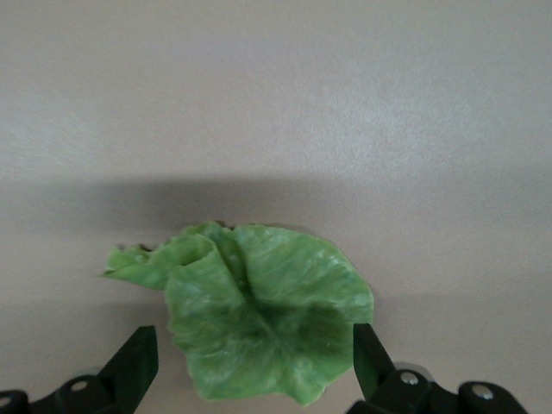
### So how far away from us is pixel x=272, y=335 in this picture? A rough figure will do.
I'd estimate 192 millimeters.

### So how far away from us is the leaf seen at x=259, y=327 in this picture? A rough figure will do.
191 millimeters or so.

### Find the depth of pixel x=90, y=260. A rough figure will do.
Looks like 196 millimeters.

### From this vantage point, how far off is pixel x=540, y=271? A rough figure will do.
The depth is 188 millimeters.

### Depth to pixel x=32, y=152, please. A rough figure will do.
Around 190 millimeters.

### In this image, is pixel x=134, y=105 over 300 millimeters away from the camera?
no

